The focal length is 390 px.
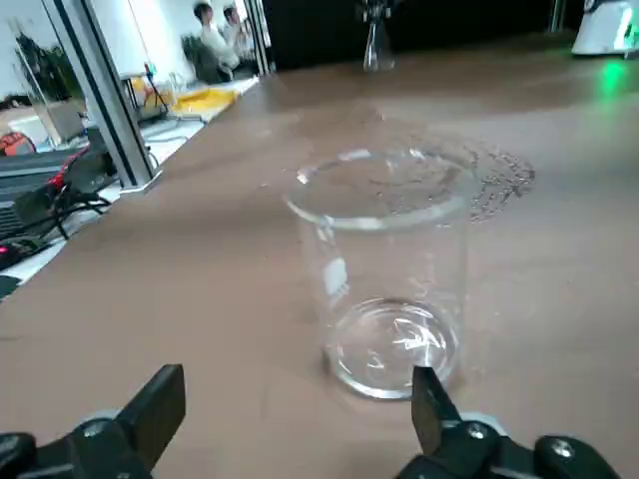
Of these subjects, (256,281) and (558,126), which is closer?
(256,281)

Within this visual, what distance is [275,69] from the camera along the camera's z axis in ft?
5.340

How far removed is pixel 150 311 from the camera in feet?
1.072

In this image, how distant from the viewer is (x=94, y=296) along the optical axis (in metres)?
0.360

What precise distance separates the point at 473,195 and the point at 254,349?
28.8 centimetres

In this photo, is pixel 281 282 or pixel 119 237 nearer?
pixel 281 282

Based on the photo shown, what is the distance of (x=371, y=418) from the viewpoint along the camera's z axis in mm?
213

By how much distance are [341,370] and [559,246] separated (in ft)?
0.699

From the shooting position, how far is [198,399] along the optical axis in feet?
0.794

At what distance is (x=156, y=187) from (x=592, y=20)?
104.1 cm

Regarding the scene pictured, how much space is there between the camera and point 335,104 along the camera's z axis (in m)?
0.922

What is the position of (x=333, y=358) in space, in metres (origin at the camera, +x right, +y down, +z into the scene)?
(0.008, 0.074, 0.253)

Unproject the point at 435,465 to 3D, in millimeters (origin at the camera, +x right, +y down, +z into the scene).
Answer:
(23, 44, 76)

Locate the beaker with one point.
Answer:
[385, 270]

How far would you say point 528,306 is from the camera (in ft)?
0.873

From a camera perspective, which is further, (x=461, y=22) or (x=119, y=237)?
(x=461, y=22)

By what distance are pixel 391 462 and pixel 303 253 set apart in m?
0.210

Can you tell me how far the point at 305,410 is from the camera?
22.4cm
